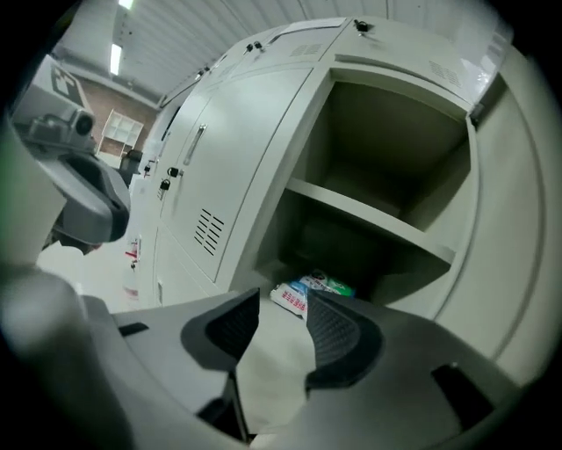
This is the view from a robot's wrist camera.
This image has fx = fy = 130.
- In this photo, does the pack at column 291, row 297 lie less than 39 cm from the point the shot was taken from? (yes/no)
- Yes
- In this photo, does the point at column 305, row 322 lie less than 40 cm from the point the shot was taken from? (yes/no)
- Yes
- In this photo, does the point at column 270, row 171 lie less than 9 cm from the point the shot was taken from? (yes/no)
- No
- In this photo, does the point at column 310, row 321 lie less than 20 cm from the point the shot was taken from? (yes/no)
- Yes
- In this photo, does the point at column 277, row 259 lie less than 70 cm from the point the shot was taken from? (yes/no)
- Yes
